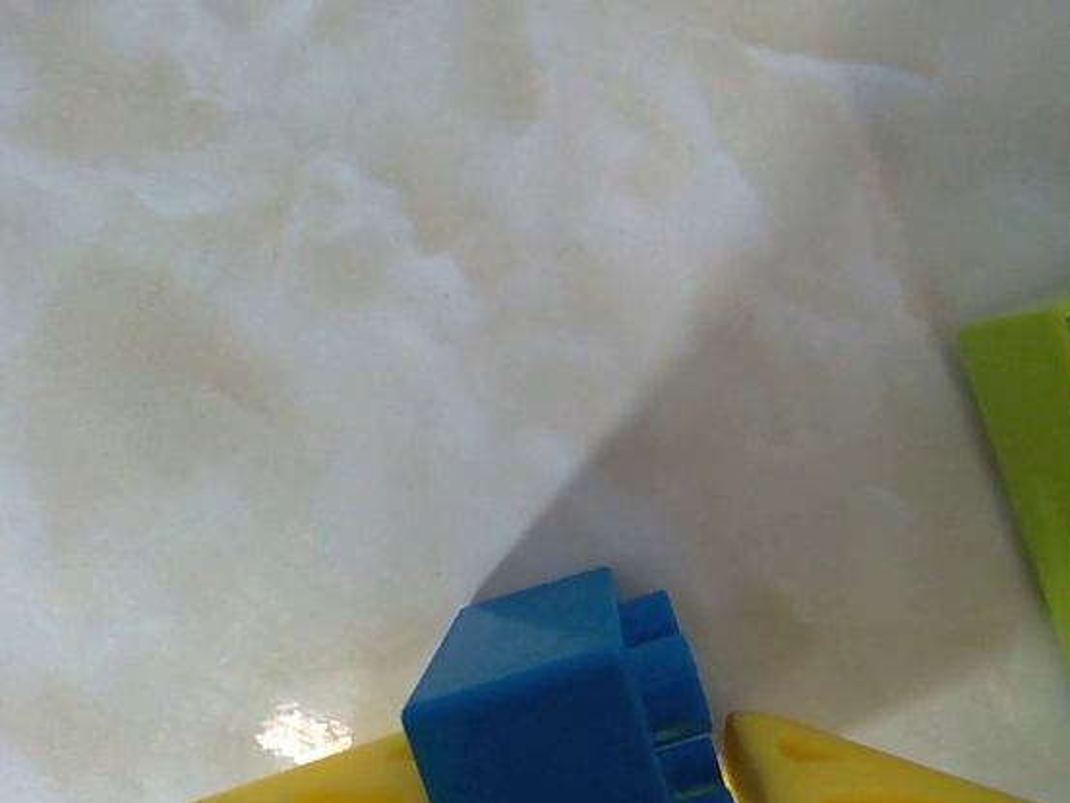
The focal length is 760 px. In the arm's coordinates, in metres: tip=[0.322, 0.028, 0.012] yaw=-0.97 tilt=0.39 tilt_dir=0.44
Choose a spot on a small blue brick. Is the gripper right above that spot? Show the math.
Small blue brick: at (556, 714)
Where the gripper would land: (612, 748)
Gap right in the picture ≈ -0.008 m
Gap up in the picture ≈ 0.017 m
Picture right, in the arm's axes = (cos(yaw), sin(yaw)) = (cos(-0.97), sin(-0.97)) = (0.565, -0.825)
Picture up, in the arm's axes = (-sin(yaw), cos(yaw)) = (0.825, 0.565)
Move = gap right · picture right + gap up · picture up = -0.008 · (0.565, -0.825) + 0.017 · (0.825, 0.565) = (0.010, 0.016) m
Target = tip + move = (0.322, 0.028) + (0.010, 0.016) = (0.332, 0.044) m
Distance to move = √(0.010² + 0.016²) = 0.019 m
Lined up (within 0.02 m)? 0.019 < 0.02, so yes
